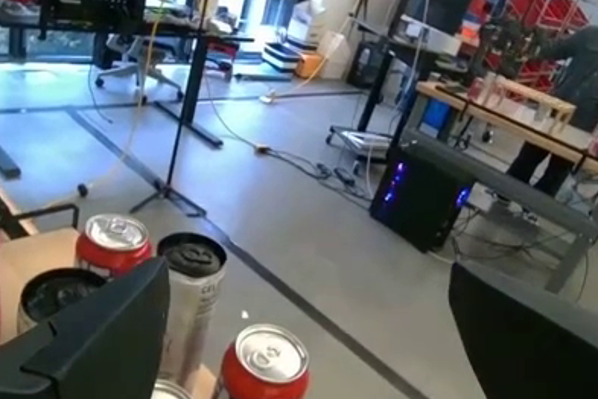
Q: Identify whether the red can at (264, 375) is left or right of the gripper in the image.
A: Left, judging by the image.
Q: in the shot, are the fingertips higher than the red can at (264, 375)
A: Yes.
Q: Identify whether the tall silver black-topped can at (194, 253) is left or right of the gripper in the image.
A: Left, judging by the image.
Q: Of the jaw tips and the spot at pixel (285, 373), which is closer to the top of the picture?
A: The jaw tips are nearer the top of the picture than the spot at pixel (285, 373).
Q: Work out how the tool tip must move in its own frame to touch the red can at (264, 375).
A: Move 19 mm left, 180 mm down and 175 mm forward.
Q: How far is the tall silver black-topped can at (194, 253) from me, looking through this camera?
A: It's 380 mm away.
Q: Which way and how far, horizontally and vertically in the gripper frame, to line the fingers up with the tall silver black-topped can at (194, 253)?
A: Shift 74 mm left and 122 mm down.
